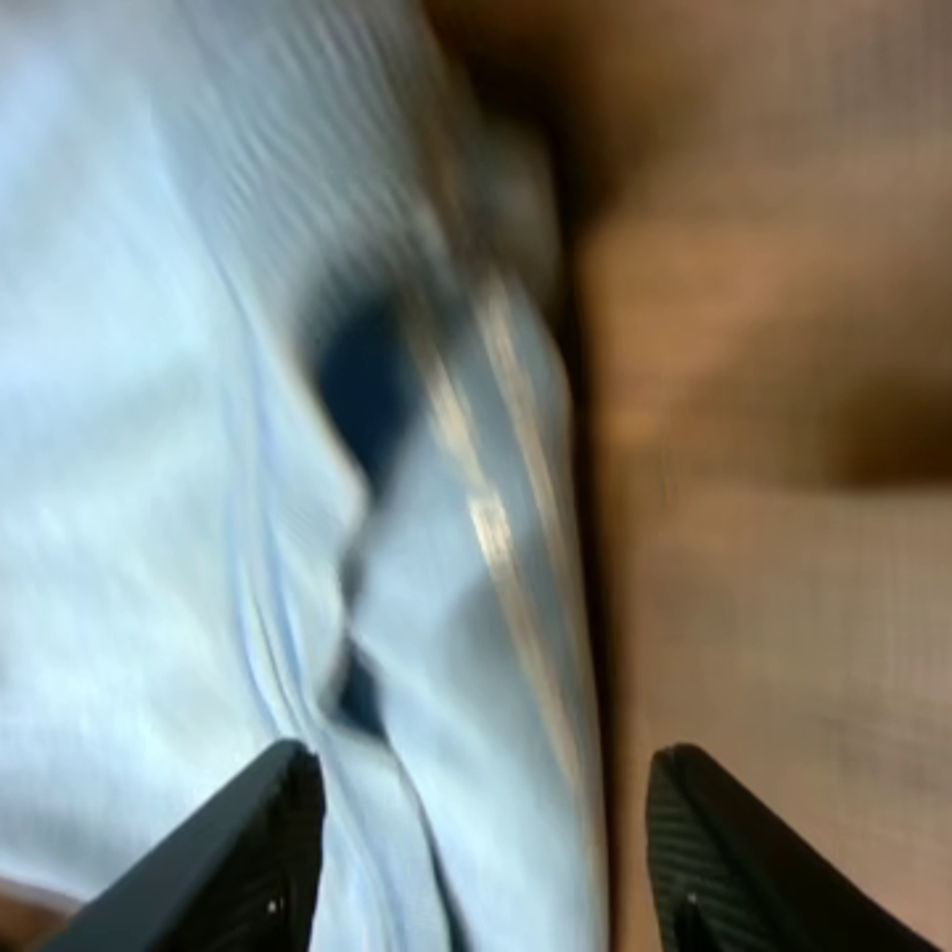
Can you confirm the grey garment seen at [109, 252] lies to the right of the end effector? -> No
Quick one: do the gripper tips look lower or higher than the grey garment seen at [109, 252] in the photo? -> Lower
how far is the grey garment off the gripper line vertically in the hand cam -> Up 0.048 m
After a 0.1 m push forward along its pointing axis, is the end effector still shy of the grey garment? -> No
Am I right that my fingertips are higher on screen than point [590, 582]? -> No
